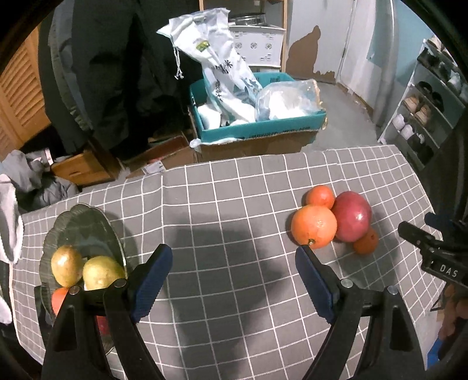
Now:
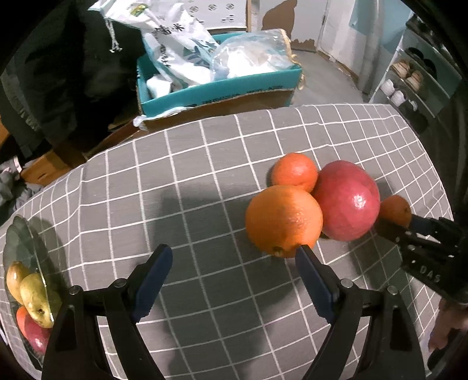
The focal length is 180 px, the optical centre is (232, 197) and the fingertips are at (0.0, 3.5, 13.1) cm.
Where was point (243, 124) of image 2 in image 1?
[288, 162]
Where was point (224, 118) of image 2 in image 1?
[276, 156]
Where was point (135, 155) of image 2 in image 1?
[211, 173]
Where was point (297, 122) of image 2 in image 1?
[323, 163]
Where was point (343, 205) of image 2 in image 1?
[349, 219]
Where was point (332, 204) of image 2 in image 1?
[342, 218]
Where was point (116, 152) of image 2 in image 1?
[194, 169]
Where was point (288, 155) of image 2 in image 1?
[316, 186]
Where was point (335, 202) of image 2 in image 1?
[344, 217]
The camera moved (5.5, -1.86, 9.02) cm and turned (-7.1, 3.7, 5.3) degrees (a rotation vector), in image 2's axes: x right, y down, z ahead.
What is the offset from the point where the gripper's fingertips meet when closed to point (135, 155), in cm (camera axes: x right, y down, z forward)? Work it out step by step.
Match in image 1: (211, 173)
Lens distortion: too large to triangulate
Depth: about 18.1 cm
Right of the camera: about -11.2 cm
Down from the camera: about -4.9 cm
From the fingertips = (right, down, depth) - fingertips = (-11.2, -4.9, 18.1) - (0.0, 3.5, 13.1) = (-11.2, -8.4, 5.0) cm
Would the fingertips close on that exact spot? no
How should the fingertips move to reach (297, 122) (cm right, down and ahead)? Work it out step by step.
Match in image 1: (323, 163)
Lens distortion: too large to triangulate
Depth: about 20.0 cm
Right of the camera: about 8.0 cm
Down from the camera: about -9.3 cm
From the fingertips = (right, down, depth) - fingertips = (8.0, -9.3, 20.0) - (0.0, 3.5, 13.1) = (8.0, -12.8, 6.9) cm
Would the fingertips close on that exact spot? no
